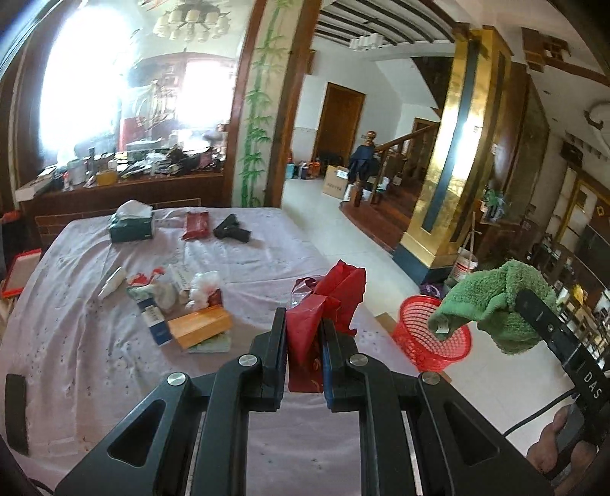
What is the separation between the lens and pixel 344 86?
3990 mm

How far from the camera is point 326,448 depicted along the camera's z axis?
0.791ft

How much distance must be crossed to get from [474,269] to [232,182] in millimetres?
2387

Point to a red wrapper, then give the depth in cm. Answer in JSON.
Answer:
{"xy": [327, 301], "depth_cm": 11.1}

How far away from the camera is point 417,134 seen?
284.2 cm

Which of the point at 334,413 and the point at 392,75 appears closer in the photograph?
the point at 334,413

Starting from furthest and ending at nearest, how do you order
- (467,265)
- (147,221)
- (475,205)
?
(467,265)
(475,205)
(147,221)

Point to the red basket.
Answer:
(435, 335)

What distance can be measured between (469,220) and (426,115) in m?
3.920

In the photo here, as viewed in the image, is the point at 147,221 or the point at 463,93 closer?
the point at 147,221

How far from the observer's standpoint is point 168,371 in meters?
0.296

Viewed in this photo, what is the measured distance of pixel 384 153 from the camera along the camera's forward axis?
9.353 feet

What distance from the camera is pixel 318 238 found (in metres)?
2.471

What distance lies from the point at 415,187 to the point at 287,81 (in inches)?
106.90

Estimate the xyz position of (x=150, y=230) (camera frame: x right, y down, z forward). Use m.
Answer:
(-0.448, -0.068, 0.578)

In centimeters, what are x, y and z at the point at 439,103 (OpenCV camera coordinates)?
(287.8, -318.7, 358.2)

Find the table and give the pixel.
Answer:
(95, 268)

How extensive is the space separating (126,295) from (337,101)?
5.171 metres

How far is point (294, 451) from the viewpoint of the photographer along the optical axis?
0.233 m

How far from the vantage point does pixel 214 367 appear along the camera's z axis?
0.330m
